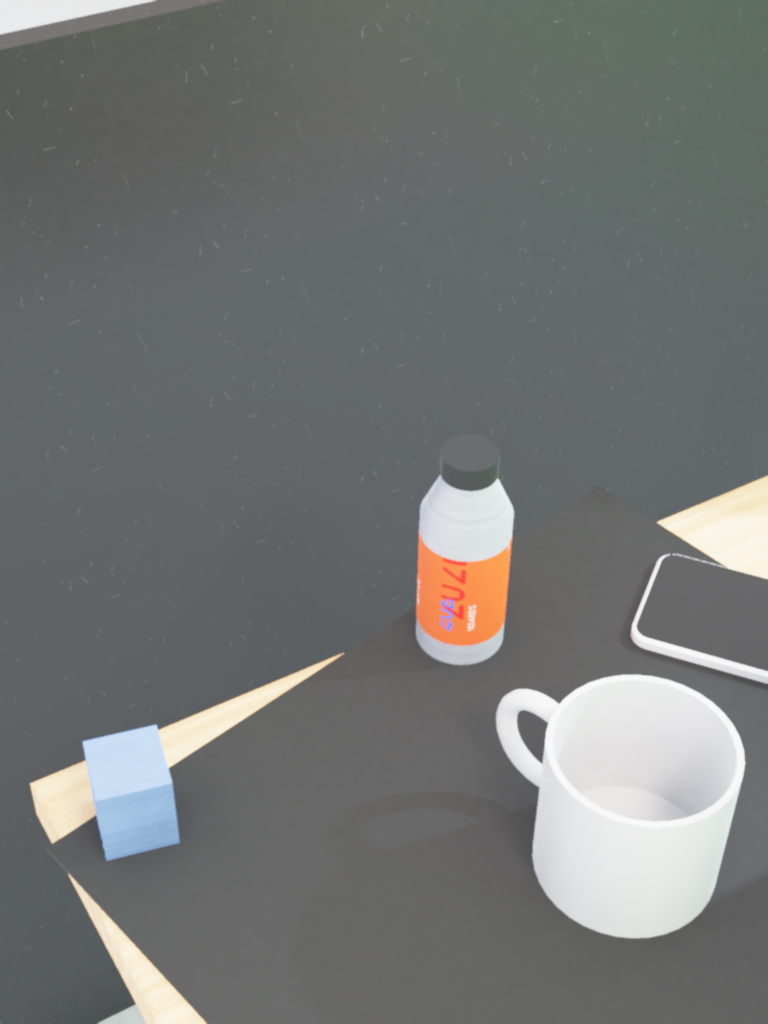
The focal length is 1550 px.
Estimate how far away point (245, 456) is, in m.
1.154
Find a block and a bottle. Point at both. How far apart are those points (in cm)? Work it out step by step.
Block: pixel (132, 792), depth ~ 72.4 cm
Bottle: pixel (464, 554), depth ~ 79.6 cm
Offset in the image plane ~ 19.3 cm
Depth offset = 79.6 - 72.4 = 7.2 cm
Distance = sqrt(offset in the image plane**2 + depth offset**2) = sqrt(19.3**2 + 7.2**2) = 20.6 cm
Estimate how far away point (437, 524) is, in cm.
79.4
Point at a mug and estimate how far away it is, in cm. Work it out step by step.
Pixel: (635, 775)
Edge pixels: (611, 677), (646, 936)
Size in pixels = sqrt((646 - 611)**2 + (936 - 677)**2) = 261 px
True size ~ 12.0 cm
Depth = focal length * true size / size in pixels = 1550 * 12.0 / 261 = 71.3 cm
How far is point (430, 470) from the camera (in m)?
1.272
